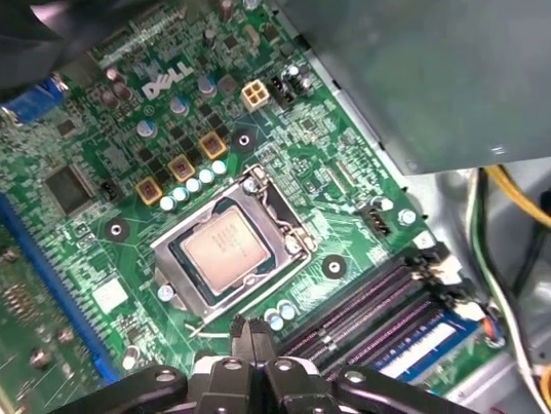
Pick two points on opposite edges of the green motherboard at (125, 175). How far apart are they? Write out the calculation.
Real size ≈ 14.7 cm
Edge pixels: (63, 76), (226, 333)
Apparent size = √((226 − 63)² + (333 − 76)²) = 304 px
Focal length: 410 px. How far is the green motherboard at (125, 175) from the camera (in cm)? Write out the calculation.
Depth = focal length × real size ÷ apparent size = 410 × 14.7 ÷ 304 = 19.8 cm
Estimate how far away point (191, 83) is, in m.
0.202
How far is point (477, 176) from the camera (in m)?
0.189
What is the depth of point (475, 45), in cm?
11.7
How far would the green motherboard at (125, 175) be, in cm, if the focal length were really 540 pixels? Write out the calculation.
Depth = focal length × real size ÷ apparent size = 540 × 14.7 ÷ 304 = 26.1 cm
